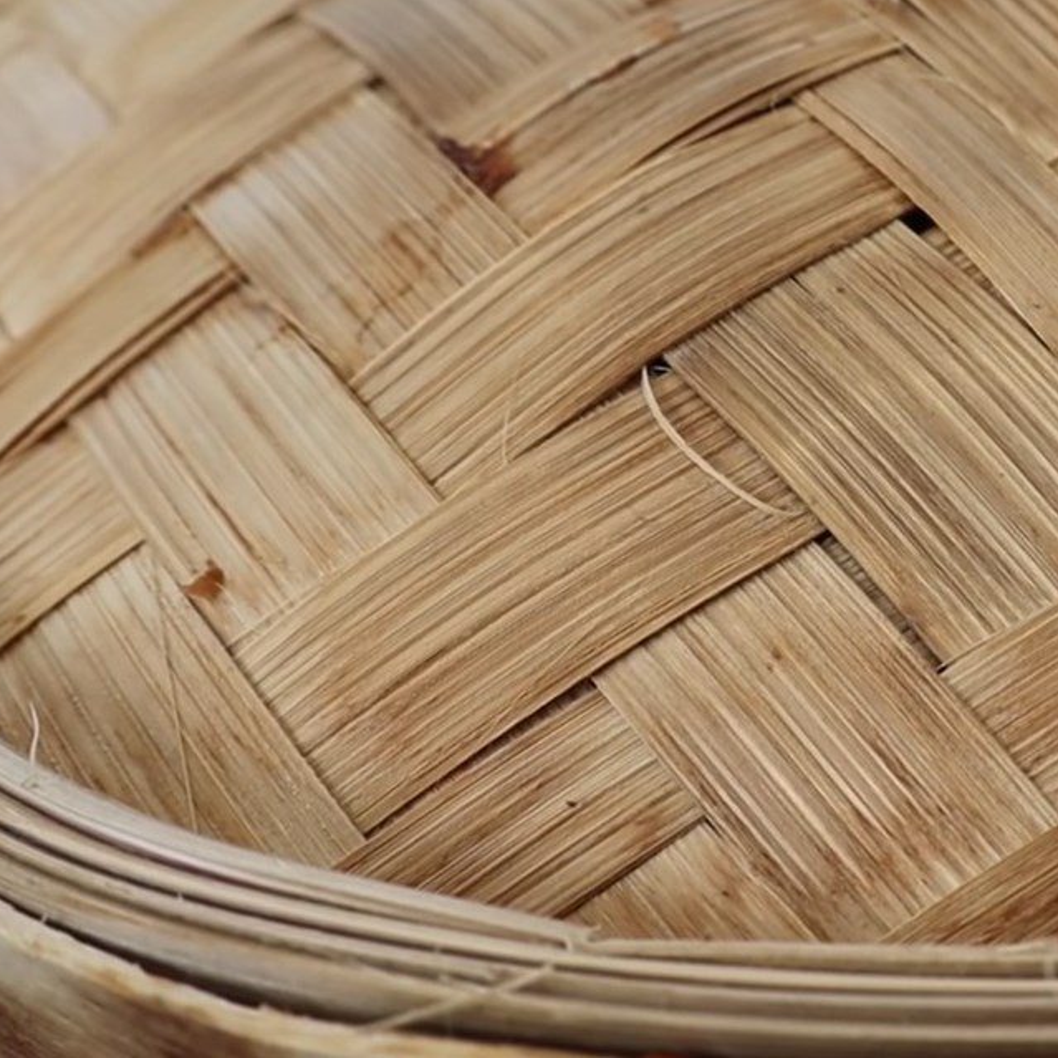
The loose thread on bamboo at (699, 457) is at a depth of 196 millimeters.
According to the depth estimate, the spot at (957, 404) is 195 millimeters from the camera.
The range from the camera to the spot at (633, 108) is 212 millimeters.
